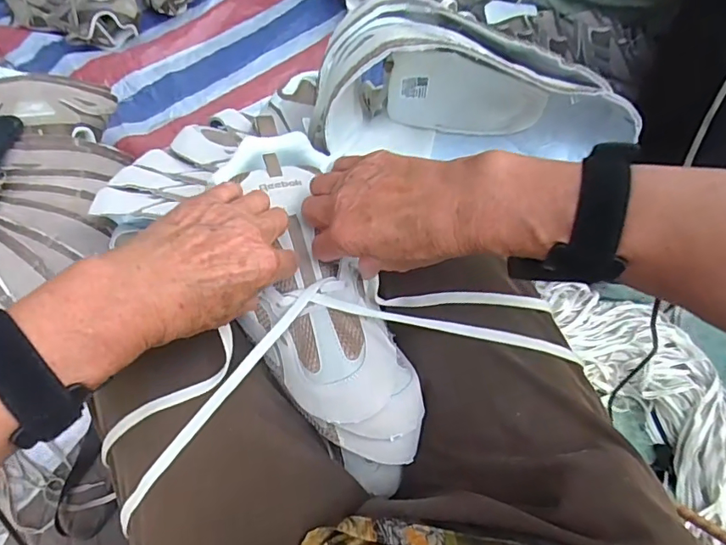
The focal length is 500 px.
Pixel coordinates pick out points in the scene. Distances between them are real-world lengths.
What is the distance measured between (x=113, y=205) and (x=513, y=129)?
40.7 cm

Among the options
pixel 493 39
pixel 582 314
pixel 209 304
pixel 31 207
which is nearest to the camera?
pixel 209 304

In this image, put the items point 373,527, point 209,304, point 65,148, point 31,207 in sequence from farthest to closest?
point 65,148 > point 31,207 > point 373,527 > point 209,304

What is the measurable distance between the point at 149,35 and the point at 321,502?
1.075 m

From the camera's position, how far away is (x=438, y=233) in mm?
295

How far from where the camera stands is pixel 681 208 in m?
0.243

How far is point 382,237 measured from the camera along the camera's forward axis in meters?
0.308

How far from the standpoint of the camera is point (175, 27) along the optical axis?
107.7 centimetres

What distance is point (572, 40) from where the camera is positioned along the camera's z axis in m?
0.935

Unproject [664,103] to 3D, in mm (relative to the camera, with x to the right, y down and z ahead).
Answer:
(464, -262, 811)

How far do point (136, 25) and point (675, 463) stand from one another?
1268 mm

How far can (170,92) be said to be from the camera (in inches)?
40.65

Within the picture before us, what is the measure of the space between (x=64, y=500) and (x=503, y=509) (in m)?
0.651

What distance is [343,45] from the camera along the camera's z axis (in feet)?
1.362

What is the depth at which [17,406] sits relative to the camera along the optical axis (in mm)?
199

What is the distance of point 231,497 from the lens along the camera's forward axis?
0.335 m

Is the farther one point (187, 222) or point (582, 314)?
point (582, 314)

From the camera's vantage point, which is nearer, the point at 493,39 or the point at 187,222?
the point at 187,222

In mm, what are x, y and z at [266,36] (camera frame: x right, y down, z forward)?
(-221, -537, 1116)

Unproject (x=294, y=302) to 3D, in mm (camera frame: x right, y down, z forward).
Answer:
(-52, 22, 366)

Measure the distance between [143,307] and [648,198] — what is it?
9.92 inches

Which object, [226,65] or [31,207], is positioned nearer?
[31,207]

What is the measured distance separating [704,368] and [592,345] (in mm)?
167
